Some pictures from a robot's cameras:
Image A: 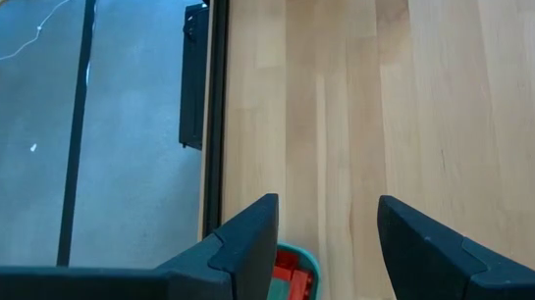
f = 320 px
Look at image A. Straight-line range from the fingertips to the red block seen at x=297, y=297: 13.2in.
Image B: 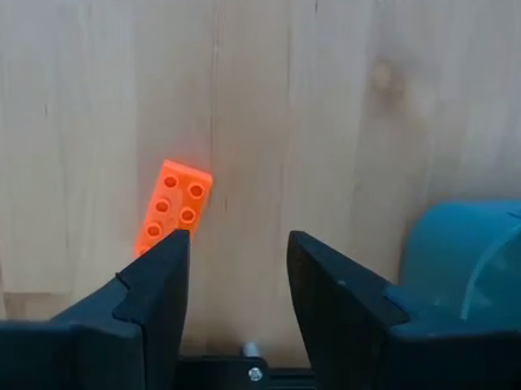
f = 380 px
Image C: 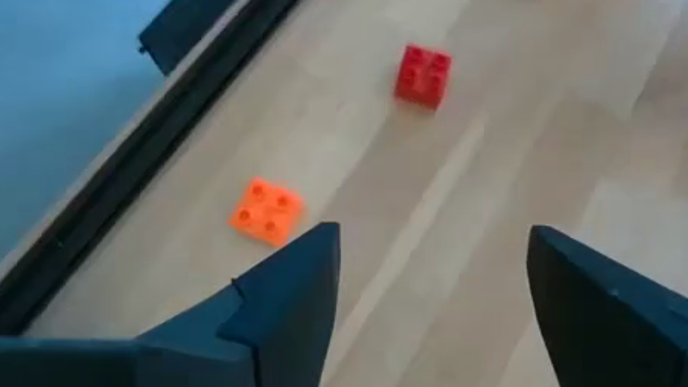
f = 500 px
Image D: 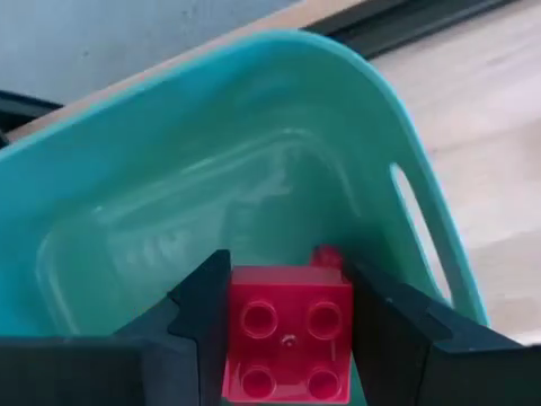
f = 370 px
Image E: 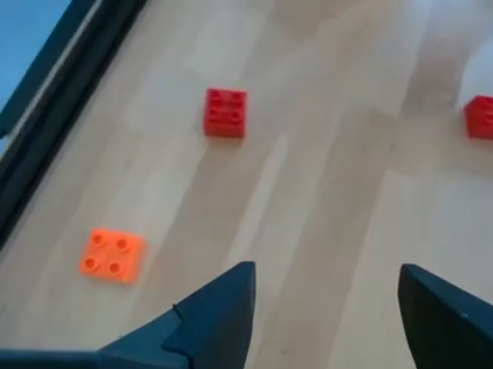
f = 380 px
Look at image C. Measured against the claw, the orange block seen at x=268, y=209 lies left.
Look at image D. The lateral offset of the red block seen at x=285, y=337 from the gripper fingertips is 0.1in left.
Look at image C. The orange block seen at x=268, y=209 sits 11.6in from the camera.
